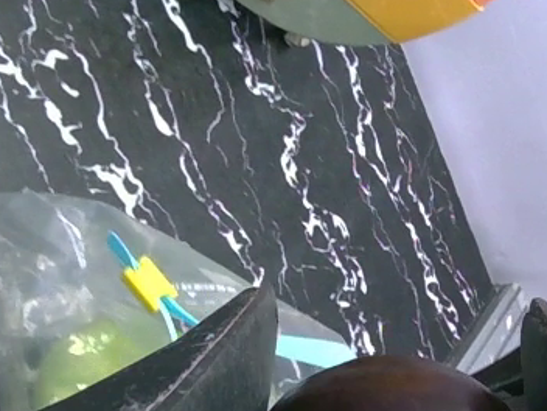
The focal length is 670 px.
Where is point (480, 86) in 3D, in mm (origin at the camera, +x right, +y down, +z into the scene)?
(232, -134, 727)

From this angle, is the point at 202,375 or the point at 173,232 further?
the point at 173,232

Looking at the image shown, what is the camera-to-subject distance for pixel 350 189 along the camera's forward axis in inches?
24.40

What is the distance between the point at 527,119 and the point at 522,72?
0.05m

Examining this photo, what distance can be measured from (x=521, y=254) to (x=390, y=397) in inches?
28.08

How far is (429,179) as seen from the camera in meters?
0.72

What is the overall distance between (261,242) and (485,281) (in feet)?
1.19

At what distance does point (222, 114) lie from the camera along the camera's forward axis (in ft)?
1.72

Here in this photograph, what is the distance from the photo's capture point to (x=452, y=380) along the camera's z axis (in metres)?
0.12

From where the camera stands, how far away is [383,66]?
693 millimetres

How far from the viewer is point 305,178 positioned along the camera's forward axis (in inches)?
22.73

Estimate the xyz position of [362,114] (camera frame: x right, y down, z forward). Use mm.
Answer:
(89, -89, 654)

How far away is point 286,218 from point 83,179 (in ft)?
0.57

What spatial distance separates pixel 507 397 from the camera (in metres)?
0.23

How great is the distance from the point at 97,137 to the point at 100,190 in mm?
33

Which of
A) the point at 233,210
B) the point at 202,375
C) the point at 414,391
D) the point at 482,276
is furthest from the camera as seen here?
the point at 482,276

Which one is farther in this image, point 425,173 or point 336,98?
point 425,173

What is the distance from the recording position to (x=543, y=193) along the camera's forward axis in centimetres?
73.0

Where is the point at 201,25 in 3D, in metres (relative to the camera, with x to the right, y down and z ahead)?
(-0.051, -0.134, 0.525)

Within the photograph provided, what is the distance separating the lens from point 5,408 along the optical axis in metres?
0.36

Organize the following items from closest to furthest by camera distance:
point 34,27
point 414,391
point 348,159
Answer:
point 414,391
point 34,27
point 348,159

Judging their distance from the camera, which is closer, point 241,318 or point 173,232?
point 241,318

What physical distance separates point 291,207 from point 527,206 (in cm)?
33.7
